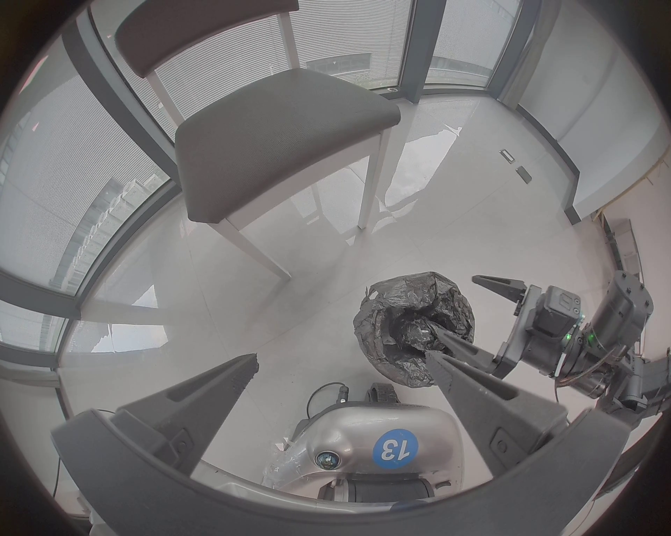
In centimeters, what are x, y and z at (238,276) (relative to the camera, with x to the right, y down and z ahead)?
(-36.0, 2.6, 62.2)

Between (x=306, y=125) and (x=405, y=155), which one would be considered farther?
(x=405, y=155)

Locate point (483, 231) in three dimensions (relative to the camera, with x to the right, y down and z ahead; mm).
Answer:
(656, -166, 655)

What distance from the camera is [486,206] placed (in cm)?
69.0

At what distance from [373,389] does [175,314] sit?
2.611 ft

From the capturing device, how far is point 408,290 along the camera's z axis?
344mm

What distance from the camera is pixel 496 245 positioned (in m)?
0.64

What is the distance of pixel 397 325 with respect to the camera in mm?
408

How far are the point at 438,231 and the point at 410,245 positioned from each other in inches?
5.90

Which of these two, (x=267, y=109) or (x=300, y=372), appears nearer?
(x=267, y=109)

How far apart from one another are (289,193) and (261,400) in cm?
64.8

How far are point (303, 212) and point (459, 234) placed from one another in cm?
64.1

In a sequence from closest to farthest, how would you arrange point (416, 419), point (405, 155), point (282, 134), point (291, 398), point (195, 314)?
point (282, 134), point (416, 419), point (291, 398), point (195, 314), point (405, 155)

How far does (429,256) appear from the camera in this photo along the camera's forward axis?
631mm

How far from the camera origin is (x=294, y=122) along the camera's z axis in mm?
217

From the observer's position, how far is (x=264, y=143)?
205 millimetres

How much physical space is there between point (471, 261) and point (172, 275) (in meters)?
1.26

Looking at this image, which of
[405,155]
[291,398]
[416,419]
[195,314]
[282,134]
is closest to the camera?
[282,134]

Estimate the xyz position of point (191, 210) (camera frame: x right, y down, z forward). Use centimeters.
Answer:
(-18.7, -7.6, 19.1)

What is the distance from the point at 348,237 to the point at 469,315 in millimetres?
458

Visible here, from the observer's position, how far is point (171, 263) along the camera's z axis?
63.9cm

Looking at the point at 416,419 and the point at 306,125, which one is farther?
the point at 416,419

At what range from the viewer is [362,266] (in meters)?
0.63
